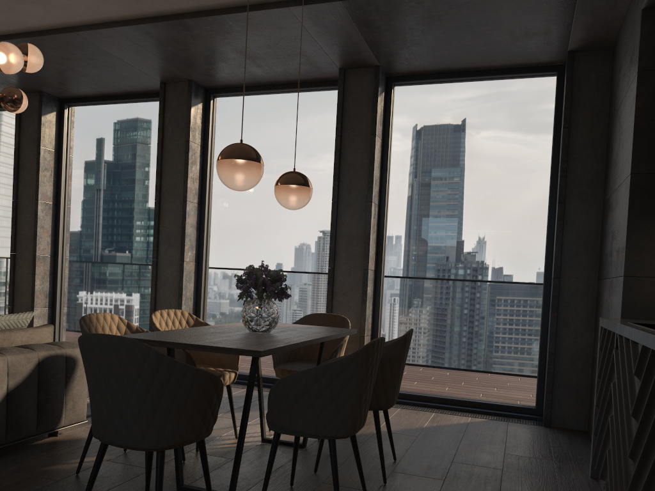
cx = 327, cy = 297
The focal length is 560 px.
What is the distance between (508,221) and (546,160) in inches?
23.3

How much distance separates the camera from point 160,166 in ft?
18.9

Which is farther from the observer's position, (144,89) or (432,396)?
(144,89)

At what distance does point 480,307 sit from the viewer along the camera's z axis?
5009 millimetres

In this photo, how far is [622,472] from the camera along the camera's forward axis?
97.6 inches

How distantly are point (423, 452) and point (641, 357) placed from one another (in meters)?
1.77

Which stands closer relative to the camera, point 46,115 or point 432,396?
point 432,396

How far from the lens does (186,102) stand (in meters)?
5.66

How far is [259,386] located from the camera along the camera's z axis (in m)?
3.74

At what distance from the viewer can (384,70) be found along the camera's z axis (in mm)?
5101

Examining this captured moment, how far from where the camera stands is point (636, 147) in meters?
3.30

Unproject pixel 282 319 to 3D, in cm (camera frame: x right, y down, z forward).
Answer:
(-45, 23, 564)

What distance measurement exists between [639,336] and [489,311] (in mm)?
2783

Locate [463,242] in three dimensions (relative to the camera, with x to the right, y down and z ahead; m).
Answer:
(1.22, -0.49, 5.05)

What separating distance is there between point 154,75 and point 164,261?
182 cm

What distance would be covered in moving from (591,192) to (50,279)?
5.68 m

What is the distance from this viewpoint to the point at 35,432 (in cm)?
333

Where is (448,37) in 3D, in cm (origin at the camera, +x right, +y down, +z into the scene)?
(93, -200, 435)

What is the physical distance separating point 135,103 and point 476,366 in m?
4.54

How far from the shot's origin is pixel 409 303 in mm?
5219

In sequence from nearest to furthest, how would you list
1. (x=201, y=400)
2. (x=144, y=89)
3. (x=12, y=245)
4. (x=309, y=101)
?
(x=201, y=400) < (x=309, y=101) < (x=144, y=89) < (x=12, y=245)

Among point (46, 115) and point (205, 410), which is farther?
point (46, 115)

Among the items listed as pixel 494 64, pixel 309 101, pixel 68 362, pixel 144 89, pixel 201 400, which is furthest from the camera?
pixel 144 89
